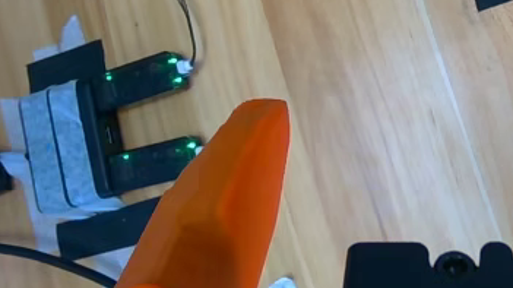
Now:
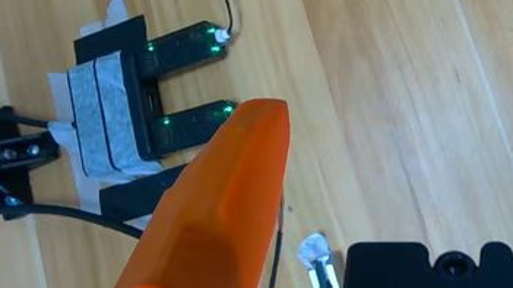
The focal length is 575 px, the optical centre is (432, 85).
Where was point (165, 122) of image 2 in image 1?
[125, 157]
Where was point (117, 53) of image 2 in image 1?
[73, 82]
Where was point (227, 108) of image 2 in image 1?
[189, 144]
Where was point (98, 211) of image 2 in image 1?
[55, 248]
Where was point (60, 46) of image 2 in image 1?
[12, 70]
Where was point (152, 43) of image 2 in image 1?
[111, 72]
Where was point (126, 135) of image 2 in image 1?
[82, 171]
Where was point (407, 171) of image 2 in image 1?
[378, 215]
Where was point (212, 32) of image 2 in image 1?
[174, 63]
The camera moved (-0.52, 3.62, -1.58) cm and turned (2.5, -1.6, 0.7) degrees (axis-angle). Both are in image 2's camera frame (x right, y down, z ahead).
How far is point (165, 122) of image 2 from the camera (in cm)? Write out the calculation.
Same point in image 1: (125, 157)
Lens distortion: small
Without the rotation = (125, 157) rotated by (-2.5, 1.6, -0.7) degrees = (144, 185)
Shift in y = 185 - 122 = 63 px
Pixels from centre = 185 - 85 = 100 px
Depth = (focal length * move down - pixels from centre * move ahead) / shift = (575 * 3.62 - 100 * (-1.58)) / 63 = (2081.5 - (-158)) / 63 = 2239.5 / 63 = 35.5 cm
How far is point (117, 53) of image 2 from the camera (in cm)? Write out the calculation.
Same point in image 1: (73, 82)
Lens distortion: small
Without the rotation = (73, 82) rotated by (-2.5, 1.6, -0.7) degrees = (95, 111)
Shift in y = 111 - 53 = 58 px
Pixels from centre = 111 - 85 = 26 px
Depth = (focal length * move down - pixels from centre * move ahead) / shift = (575 * 3.62 - 26 * (-1.58)) / 58 = (2081.5 - (-41.08)) / 58 = 2122.58 / 58 = 36.6 cm
